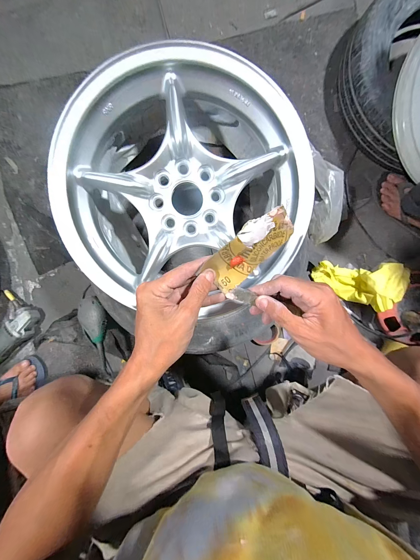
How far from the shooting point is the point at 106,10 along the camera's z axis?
67.1cm

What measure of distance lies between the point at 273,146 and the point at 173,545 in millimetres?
528

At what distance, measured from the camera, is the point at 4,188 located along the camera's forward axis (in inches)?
27.27

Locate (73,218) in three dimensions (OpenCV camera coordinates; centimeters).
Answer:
(-22.1, -9.9, 36.0)

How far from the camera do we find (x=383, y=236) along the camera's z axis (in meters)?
0.69

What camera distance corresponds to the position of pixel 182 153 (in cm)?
35.1

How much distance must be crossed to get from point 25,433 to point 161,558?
20.2 cm

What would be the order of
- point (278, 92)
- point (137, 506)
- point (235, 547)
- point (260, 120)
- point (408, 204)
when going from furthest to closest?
1. point (408, 204)
2. point (260, 120)
3. point (278, 92)
4. point (137, 506)
5. point (235, 547)

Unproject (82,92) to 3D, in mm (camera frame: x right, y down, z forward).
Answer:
(-179, -263, 315)

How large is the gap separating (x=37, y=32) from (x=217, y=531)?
1.24m

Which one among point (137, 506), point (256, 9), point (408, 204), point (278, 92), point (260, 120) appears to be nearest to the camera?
point (137, 506)

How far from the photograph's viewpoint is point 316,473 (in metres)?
0.33

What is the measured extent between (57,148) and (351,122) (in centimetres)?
74.6

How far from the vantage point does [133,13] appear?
667 mm

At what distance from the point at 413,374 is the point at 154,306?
37.2cm

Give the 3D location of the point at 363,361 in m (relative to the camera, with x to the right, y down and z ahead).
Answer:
(0.167, 0.089, 0.244)

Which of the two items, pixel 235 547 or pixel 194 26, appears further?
pixel 194 26

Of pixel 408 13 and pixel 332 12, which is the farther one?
pixel 332 12

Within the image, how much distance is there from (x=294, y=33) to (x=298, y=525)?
111.5cm

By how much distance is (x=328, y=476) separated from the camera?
33.0cm

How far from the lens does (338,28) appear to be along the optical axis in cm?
68.2

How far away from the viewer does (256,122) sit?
0.37 metres

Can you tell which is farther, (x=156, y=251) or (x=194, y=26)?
(x=194, y=26)
